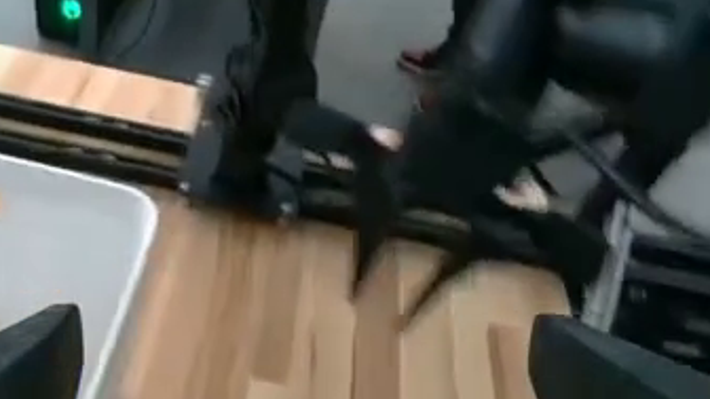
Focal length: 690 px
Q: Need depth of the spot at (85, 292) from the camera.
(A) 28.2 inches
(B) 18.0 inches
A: B
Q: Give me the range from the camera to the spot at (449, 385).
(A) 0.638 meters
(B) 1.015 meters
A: A
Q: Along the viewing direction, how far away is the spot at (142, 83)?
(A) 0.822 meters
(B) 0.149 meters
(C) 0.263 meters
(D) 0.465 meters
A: A
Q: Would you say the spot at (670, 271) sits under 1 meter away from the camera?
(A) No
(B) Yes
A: B
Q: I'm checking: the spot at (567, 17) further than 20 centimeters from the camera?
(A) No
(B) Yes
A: B
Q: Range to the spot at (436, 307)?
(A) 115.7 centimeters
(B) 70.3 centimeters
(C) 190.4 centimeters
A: B
